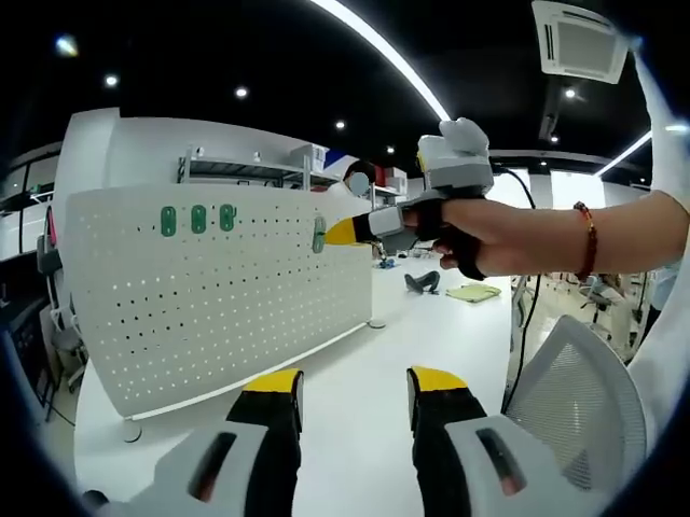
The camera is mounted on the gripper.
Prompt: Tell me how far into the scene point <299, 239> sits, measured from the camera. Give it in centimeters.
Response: 46.2 centimeters

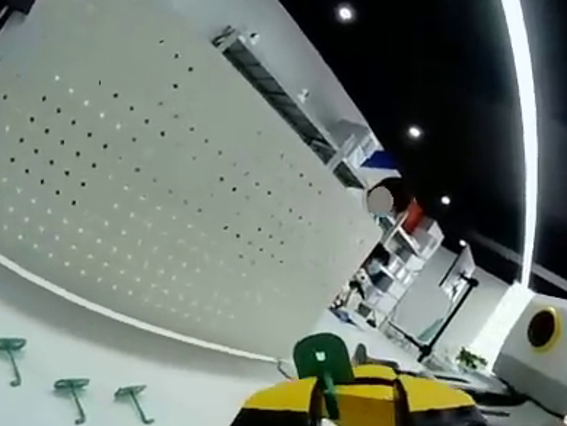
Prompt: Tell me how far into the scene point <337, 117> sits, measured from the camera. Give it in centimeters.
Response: 346.6 centimeters

